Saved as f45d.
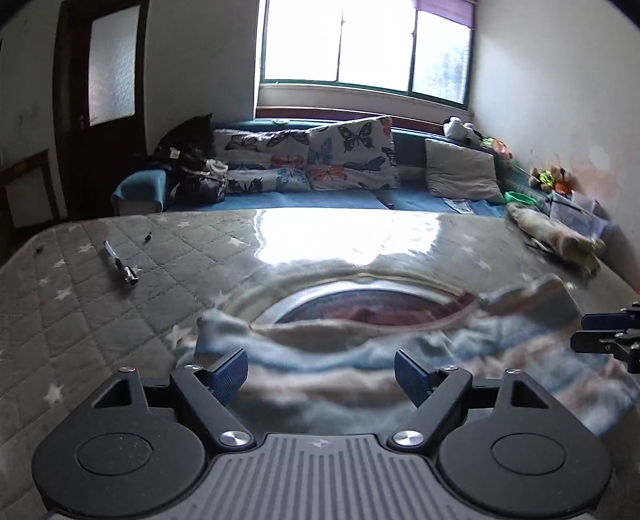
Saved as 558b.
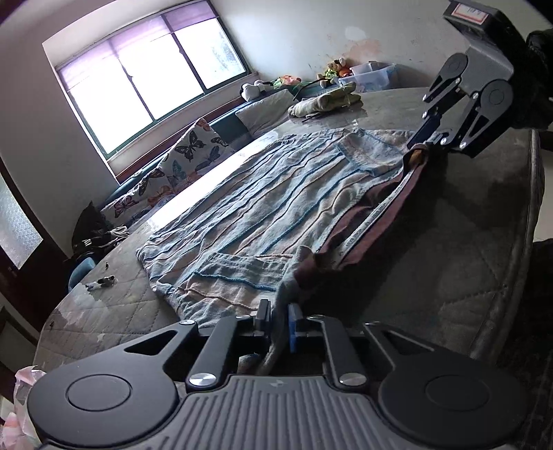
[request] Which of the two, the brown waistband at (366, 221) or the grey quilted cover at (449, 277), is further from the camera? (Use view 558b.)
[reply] The brown waistband
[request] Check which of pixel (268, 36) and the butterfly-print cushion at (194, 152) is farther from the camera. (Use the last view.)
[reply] Pixel (268, 36)
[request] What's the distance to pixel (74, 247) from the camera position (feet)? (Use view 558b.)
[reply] About 4.3 feet
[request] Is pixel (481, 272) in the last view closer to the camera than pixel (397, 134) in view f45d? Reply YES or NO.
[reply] YES
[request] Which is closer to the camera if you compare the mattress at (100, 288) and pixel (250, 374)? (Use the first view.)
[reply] Pixel (250, 374)
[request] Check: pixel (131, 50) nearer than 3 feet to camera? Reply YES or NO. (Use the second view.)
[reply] NO
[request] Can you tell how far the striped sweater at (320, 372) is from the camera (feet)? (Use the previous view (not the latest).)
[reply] About 0.7 feet
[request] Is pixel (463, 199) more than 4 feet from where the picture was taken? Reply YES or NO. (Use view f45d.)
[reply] YES
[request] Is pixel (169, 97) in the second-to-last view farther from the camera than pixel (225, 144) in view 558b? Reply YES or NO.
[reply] NO
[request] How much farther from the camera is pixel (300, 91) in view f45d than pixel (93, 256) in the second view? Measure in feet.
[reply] 2.8 feet
